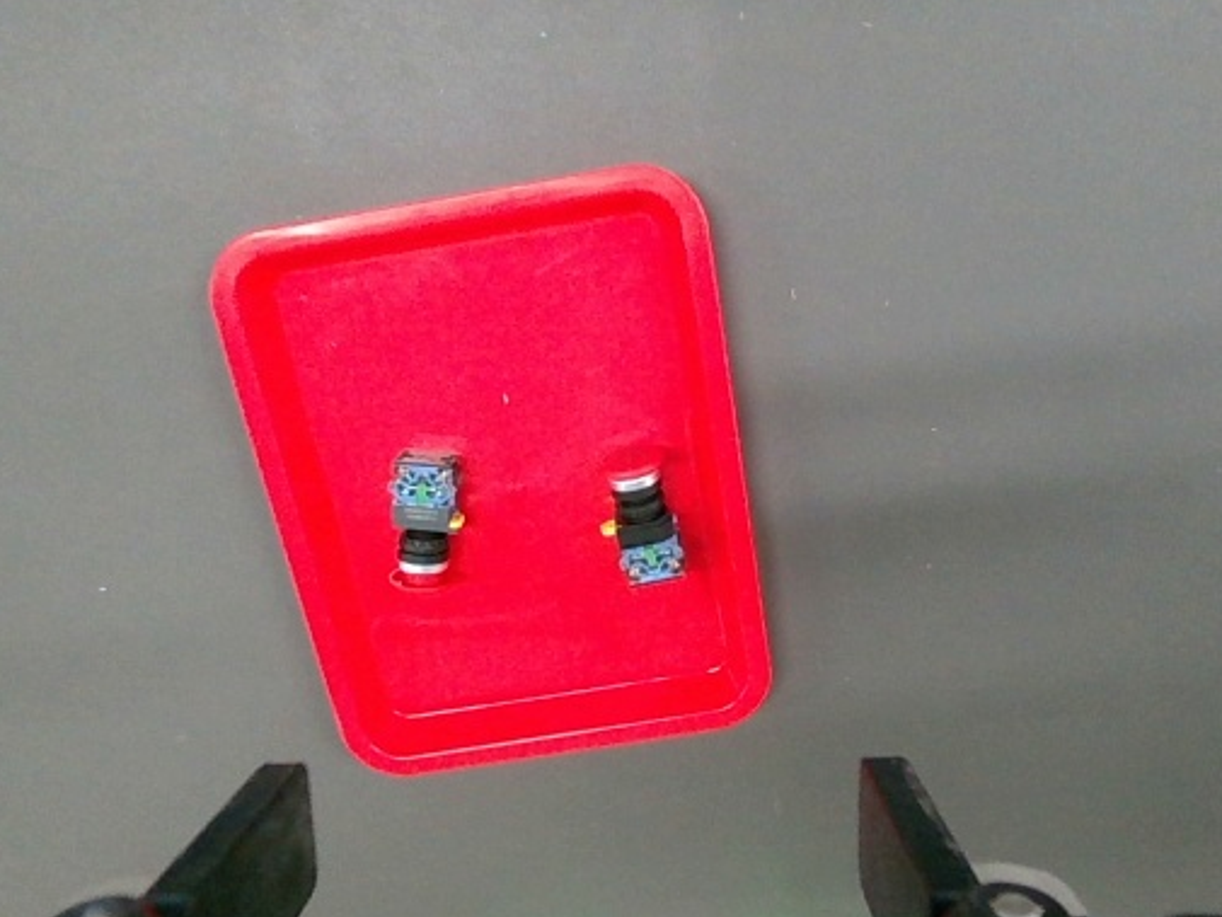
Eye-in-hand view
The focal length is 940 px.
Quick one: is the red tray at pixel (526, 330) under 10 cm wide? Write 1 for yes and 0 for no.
0
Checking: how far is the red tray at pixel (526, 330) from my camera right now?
Depth: 52.9 cm.
